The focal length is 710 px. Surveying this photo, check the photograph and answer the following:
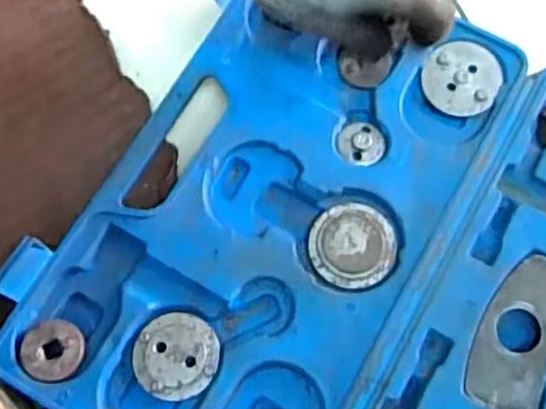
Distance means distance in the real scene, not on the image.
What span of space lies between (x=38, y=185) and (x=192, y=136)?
0.108 meters

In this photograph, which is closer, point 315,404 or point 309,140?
point 315,404

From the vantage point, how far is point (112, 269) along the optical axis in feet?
1.452

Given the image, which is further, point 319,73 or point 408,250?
point 319,73

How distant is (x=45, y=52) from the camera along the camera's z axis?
50.2 cm

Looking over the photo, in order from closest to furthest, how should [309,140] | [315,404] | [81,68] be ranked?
[315,404]
[309,140]
[81,68]

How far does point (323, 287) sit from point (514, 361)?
0.115 metres

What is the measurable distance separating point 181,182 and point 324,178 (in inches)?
3.52

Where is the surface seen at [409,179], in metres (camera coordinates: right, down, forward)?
(0.086, -0.016, 0.441)

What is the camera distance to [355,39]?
16.98 inches

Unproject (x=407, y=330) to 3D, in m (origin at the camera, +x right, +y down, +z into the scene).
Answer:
(0.077, 0.072, 0.402)

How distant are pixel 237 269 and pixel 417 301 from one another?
0.108m

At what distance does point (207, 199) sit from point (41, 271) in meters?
0.107

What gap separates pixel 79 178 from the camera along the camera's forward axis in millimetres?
477

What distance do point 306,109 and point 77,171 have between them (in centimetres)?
15.9

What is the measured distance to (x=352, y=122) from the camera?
460mm

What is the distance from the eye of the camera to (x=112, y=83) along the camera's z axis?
49.2 cm

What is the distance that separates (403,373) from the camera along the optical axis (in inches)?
15.53

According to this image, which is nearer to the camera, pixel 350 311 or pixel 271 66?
pixel 350 311

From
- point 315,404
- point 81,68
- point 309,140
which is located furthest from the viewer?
point 81,68

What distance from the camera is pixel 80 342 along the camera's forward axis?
41.9 centimetres

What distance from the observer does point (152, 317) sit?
1.381 feet

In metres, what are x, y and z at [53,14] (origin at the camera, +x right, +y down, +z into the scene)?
(-0.157, -0.136, 0.509)
